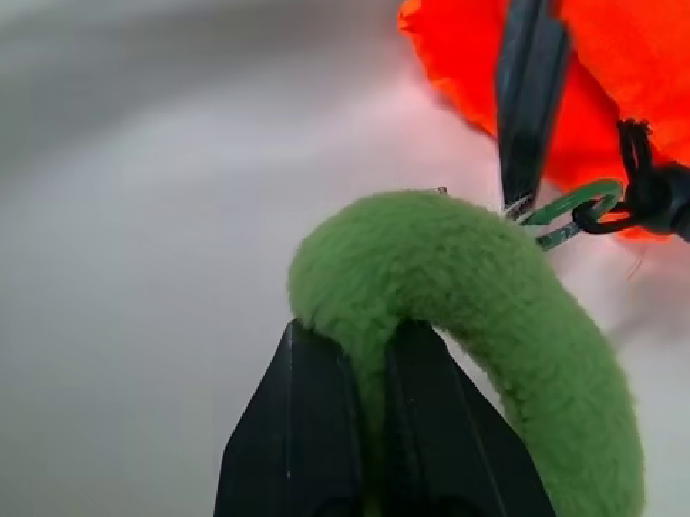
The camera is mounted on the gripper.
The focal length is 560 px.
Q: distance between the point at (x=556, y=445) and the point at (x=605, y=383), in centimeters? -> 1.2 centimeters.
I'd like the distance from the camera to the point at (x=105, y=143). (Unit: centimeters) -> 19.7 centimeters.
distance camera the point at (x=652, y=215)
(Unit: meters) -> 0.137 meters.
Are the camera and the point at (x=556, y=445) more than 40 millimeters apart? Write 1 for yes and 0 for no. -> 1
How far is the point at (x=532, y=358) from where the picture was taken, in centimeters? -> 8.3 centimeters.
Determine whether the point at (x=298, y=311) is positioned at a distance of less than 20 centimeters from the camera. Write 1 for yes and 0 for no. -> 1
